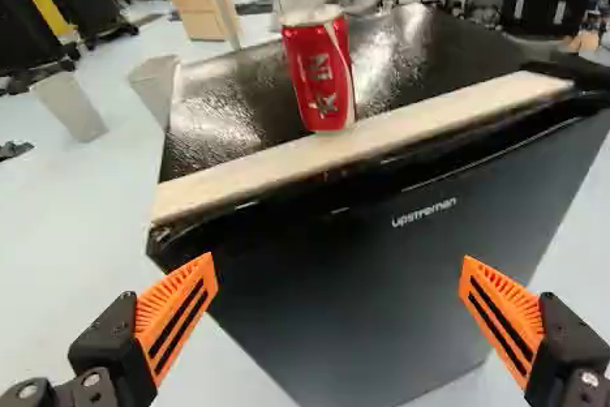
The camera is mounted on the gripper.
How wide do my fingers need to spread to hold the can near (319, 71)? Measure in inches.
The can near (319, 71): about 2.2 inches.
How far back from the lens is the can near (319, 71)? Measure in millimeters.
269 millimeters.
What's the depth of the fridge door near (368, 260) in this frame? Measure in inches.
Depth: 13.2 inches.
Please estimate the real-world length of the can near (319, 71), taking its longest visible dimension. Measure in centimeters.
Approximately 10.2 centimeters.
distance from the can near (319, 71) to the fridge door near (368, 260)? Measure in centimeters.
Roughly 19.4 centimeters in a straight line.
